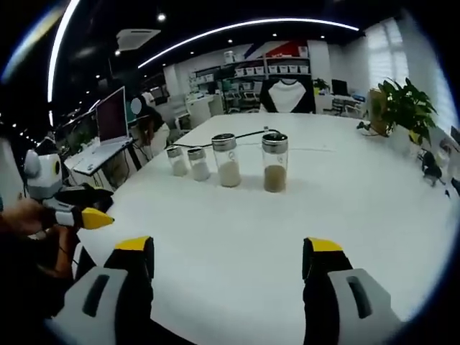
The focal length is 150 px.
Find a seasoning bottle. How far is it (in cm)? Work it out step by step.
Location: (224, 143)
Opposite edges: (216, 162), (237, 158)
Size in pixels = sqrt((237 - 216)**2 + (162 - 158)**2) = 21 px
Actual size ~ 4.8 cm
Depth = focal length * actual size / size in pixels = 150 * 4.8 / 21 = 34.3 cm
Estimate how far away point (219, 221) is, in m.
0.29
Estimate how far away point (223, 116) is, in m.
1.10
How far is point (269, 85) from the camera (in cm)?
108.7
